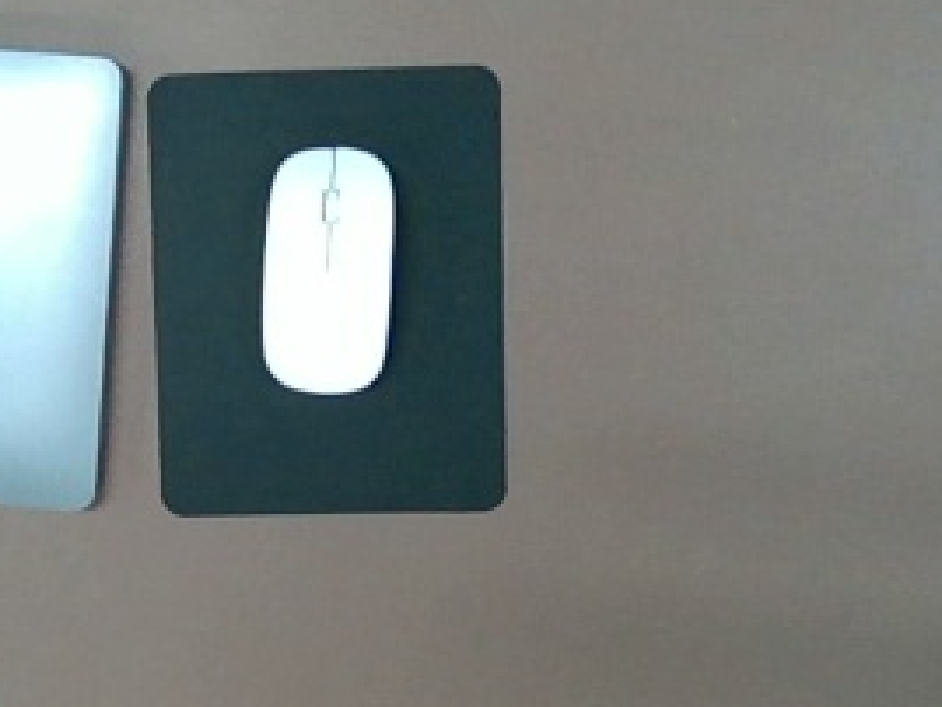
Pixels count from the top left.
Is more or less of the white mouse found on the photo's right half than on its left half?
Answer: less
If the wrist turned the camera toward the white mouse, would it be turning left or right?
Answer: left
